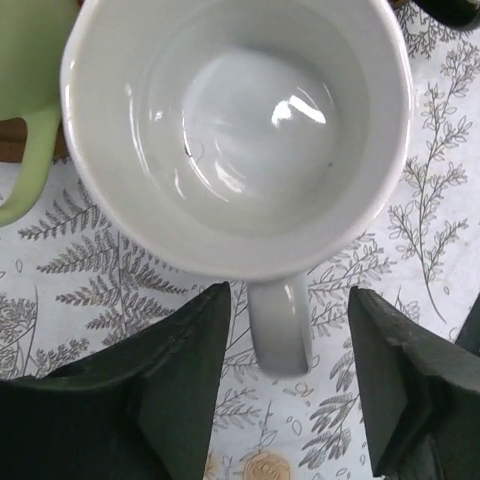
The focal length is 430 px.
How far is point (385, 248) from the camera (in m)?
0.209
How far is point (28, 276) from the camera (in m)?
0.219
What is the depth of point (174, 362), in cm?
8.3
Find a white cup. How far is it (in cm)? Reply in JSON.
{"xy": [237, 99], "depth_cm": 13.4}
